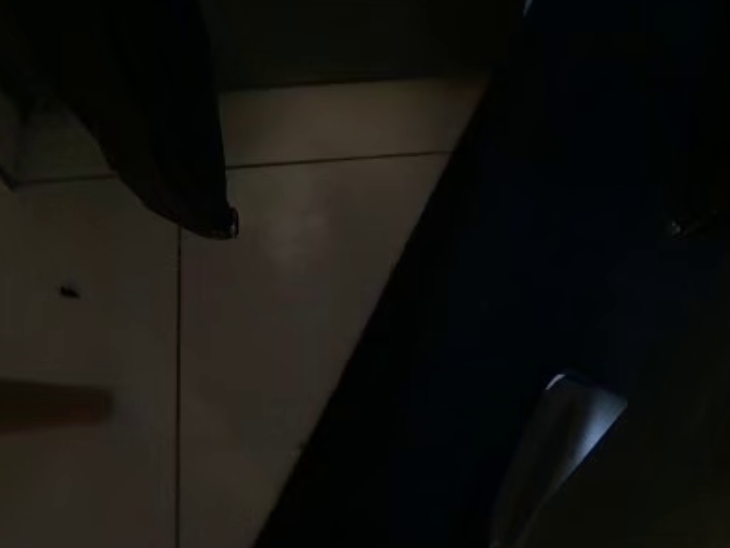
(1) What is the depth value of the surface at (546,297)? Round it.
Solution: 0.66 m
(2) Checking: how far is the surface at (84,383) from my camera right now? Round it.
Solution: 0.64 m
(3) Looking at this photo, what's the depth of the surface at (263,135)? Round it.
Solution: 0.75 m
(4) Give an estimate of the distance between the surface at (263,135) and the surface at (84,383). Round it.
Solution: 0.29 m
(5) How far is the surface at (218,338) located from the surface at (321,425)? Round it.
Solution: 0.12 m
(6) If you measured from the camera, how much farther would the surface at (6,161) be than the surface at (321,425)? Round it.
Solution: 0.12 m
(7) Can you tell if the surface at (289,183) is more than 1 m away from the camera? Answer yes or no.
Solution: no
